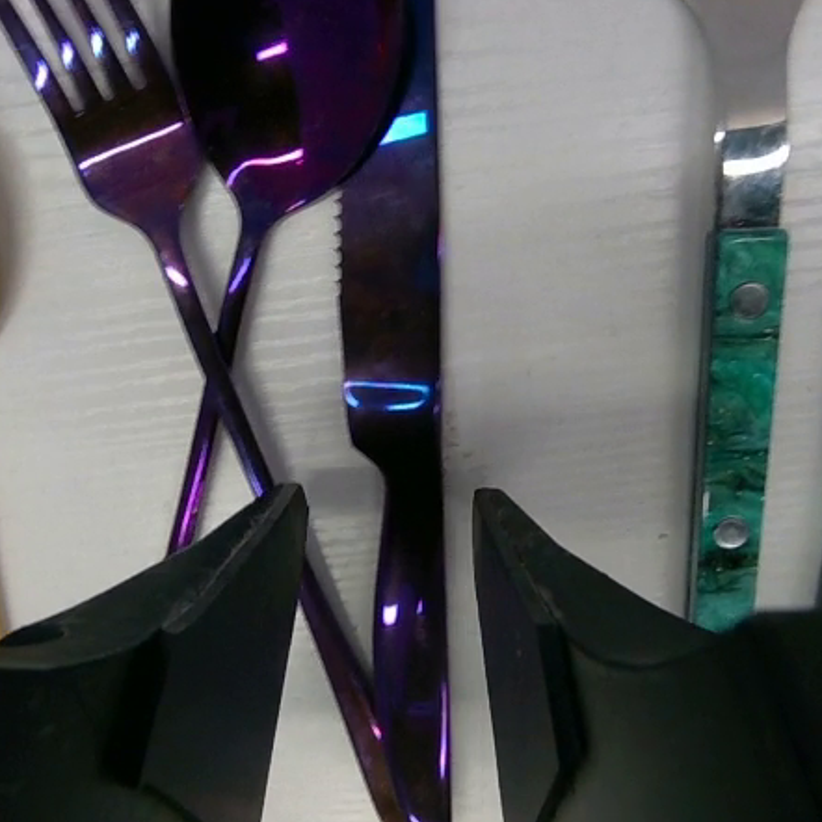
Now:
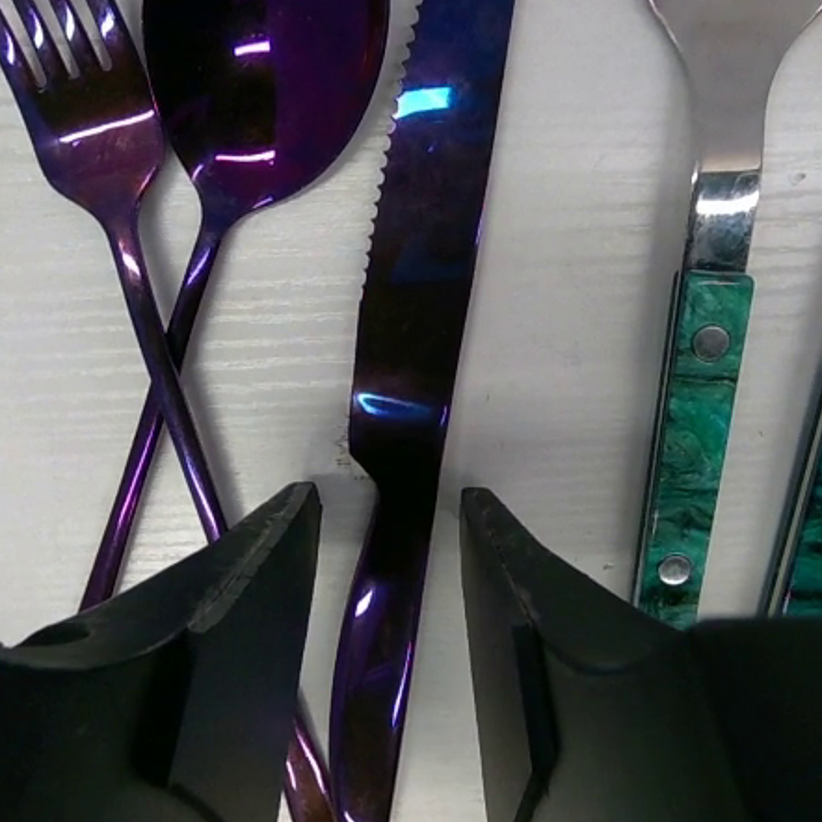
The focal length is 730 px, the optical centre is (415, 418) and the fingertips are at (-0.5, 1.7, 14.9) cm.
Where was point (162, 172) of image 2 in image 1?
[199, 182]
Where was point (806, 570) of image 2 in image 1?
out of view
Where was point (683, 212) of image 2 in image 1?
[710, 172]
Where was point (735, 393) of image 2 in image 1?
[778, 349]
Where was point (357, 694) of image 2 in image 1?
[397, 681]
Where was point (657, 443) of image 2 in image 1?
[702, 407]
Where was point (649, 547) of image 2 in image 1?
[703, 512]
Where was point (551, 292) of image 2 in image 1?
[583, 265]
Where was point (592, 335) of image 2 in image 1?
[628, 304]
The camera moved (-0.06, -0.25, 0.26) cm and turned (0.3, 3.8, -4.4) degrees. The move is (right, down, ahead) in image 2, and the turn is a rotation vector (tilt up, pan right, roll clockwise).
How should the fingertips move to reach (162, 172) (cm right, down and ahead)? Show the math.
Same point in image 1: (199, 182)
Lens distortion: small
Without the rotation = (199, 182) rotated by (-0.3, -3.8, 4.4) degrees = (165, 163)
Disparity in y = 163 - 172 = -9 px, too small to triangulate
Estimated depth ~ 13.0 cm
Right of the camera = (x - centre x) * depth / focal length = (162 - 415) * 13.0 / 730 = -4.5 cm
Down from the camera = (y - centre y) * depth / focal length = (172 - 418) * 13.0 / 730 = -4.4 cm
From the fingertips = (right, down, depth) - fingertips = (-4.5, -4.4, 13.0) - (-0.5, 1.7, 14.9) = (-4.0, -6.1, -1.9) cm
Is that point where the fingertips would close? no
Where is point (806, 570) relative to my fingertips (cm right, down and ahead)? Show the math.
Same point in image 1: out of view, so can't triangulate
Estimated depth ~ 14.2 cm
Right of the camera = (x - centre x) * depth / focal length = (806 - 415) * 14.2 / 730 = 7.6 cm
Down from the camera = (y - centre y) * depth / focal length = (570 - 418) * 14.2 / 730 = 3.0 cm
From the fingertips = (right, down, depth) - fingertips = (7.6, 3.0, 14.2) - (-0.5, 1.7, 14.9) = (8.1, 1.3, -0.7) cm
Is that point where the fingertips would close? no
